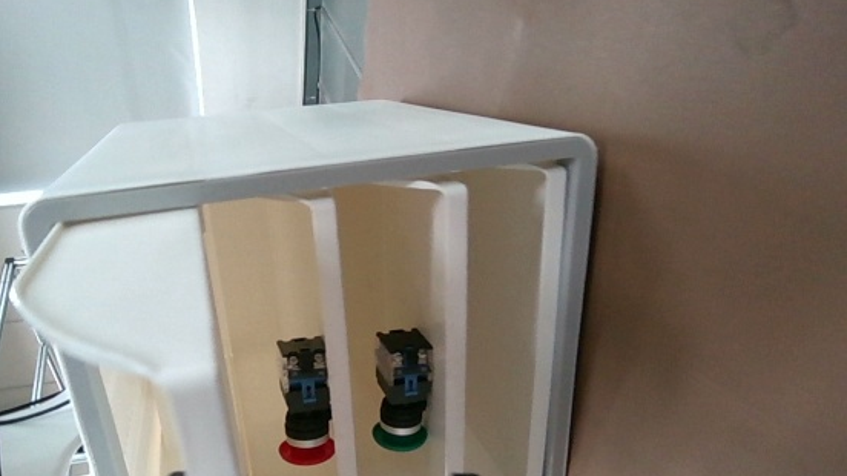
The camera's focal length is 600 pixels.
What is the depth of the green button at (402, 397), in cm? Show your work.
True size ≈ 8.4 cm
Endpoints: (401, 452), (405, 331)
Size in the image = √((405 − 401)² + (452 − 331)²) = 121 px
Depth = focal length × true size / size in the image = 600 × 8.4 / 121 = 41.7 cm
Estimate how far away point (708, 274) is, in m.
0.27
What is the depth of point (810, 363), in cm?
22.9
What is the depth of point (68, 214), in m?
0.26
